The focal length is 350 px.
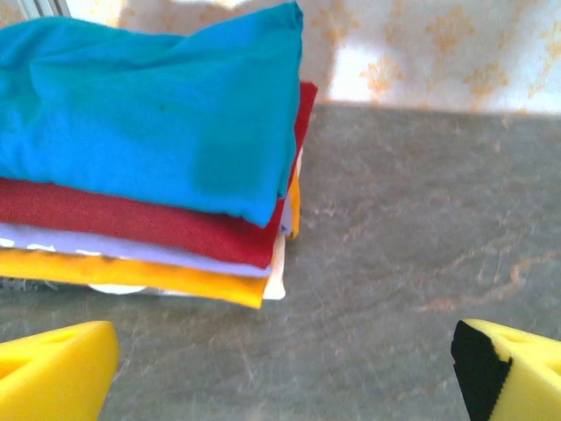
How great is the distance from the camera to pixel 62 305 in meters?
0.253

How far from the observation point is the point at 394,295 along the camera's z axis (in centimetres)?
26.8

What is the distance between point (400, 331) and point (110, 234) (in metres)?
0.207

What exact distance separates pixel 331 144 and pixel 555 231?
238mm

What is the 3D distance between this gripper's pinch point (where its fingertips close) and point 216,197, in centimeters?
10.6

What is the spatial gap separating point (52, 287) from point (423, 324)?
0.275 m

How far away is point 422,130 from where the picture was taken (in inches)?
17.43

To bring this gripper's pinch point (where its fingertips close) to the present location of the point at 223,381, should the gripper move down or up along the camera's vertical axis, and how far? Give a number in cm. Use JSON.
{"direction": "down", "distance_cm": 7.4}

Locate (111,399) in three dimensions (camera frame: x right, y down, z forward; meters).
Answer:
(-0.101, 0.115, 0.209)

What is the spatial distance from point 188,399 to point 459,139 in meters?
0.416

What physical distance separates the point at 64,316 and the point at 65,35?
20.8cm

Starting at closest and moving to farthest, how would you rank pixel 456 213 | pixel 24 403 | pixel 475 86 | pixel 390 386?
pixel 24 403
pixel 390 386
pixel 456 213
pixel 475 86

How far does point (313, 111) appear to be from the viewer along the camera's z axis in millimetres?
469

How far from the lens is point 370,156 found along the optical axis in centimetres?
39.8

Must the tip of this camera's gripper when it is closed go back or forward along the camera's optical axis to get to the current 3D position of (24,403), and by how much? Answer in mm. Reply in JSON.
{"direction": "back", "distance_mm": 29}

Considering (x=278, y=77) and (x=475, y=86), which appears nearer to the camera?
(x=278, y=77)

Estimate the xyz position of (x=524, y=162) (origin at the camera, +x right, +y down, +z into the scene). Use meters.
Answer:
(0.289, -0.057, 0.398)

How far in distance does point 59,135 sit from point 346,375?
224mm

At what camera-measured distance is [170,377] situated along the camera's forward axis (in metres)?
0.220

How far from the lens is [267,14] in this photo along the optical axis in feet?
0.912

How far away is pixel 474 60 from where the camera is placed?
449mm

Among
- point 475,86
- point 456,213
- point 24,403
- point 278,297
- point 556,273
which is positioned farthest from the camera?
point 475,86

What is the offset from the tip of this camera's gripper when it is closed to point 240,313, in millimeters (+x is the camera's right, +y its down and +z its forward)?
(-27, 40, 160)

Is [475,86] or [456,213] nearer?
[456,213]

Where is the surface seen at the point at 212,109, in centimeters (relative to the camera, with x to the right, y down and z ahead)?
(-3.9, -6.2, 20.8)

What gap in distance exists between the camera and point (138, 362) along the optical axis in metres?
0.226

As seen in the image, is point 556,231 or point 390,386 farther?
point 556,231
